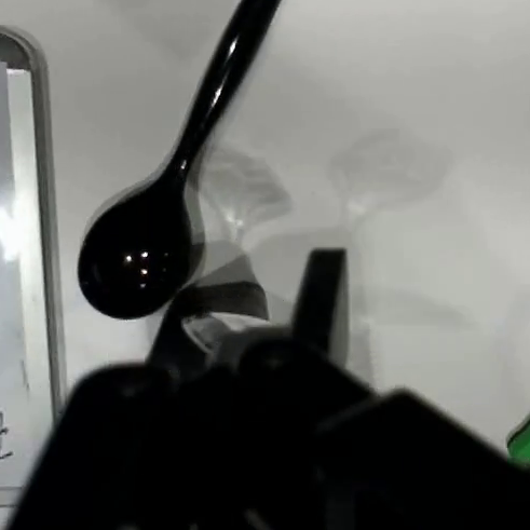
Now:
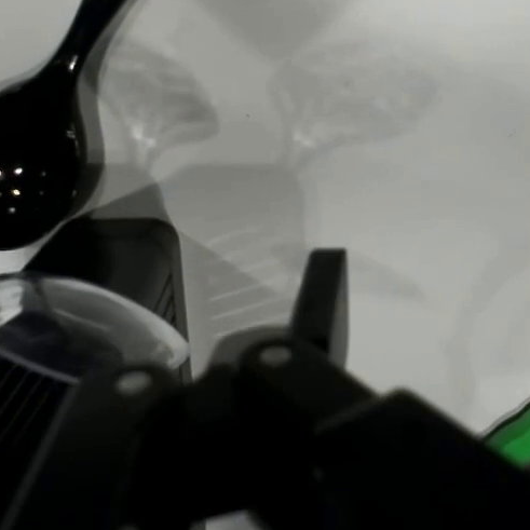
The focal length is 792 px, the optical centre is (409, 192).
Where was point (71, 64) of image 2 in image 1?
[182, 166]
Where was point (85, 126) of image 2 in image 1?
[190, 216]
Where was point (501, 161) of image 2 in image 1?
[508, 206]
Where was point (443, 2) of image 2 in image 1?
[451, 93]
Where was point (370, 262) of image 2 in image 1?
[416, 297]
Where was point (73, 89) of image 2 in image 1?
[182, 187]
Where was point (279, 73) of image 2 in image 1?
[334, 159]
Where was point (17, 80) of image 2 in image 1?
[137, 186]
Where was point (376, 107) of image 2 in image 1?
[409, 176]
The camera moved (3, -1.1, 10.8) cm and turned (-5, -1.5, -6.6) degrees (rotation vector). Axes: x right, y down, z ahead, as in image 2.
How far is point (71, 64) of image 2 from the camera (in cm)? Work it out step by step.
Same point in image 1: (182, 166)
Lens distortion: small
With the camera's turn undone = (182, 166) rotated by (5, 1.5, 6.6) degrees = (211, 72)
Shift in x = 211 − 71 = 140 px
Pixels from centre = 211 − 409 = -198 px
Depth = (focal length × move right − pixels from centre × move ahead) / shift = (792 × 3 − (-198) × 10.8) / 140 = (2376 − (-2138.4)) / 140 = 4514.4 / 140 = 32.2 cm
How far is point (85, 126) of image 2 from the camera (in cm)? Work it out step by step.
Same point in image 1: (190, 216)
Lens distortion: small
With the camera's turn undone = (190, 216) rotated by (5, 1.5, 6.6) degrees = (214, 123)
Shift in x = 214 − 85 = 129 px
Pixels from centre = 214 − 409 = -195 px
Depth = (focal length × move right − pixels from centre × move ahead) / shift = (792 × 3 − (-195) × 10.8) / 129 = (2376 − (-2106)) / 129 = 4482 / 129 = 34.7 cm
